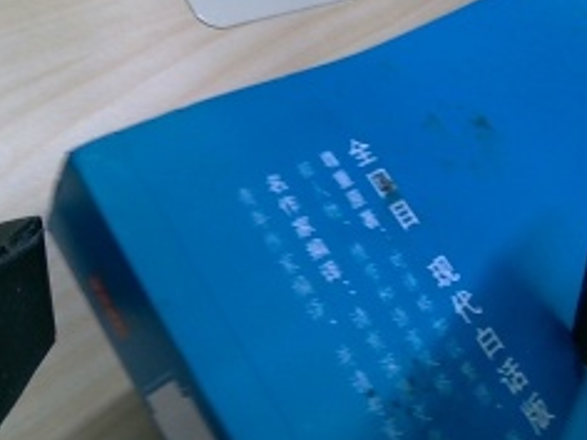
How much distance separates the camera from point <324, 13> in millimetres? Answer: approx. 243 millimetres
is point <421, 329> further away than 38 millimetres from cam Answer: yes
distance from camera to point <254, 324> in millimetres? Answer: approx. 75 millimetres
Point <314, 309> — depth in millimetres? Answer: approx. 78 millimetres
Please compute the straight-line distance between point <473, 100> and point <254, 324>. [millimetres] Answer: approx. 60 millimetres
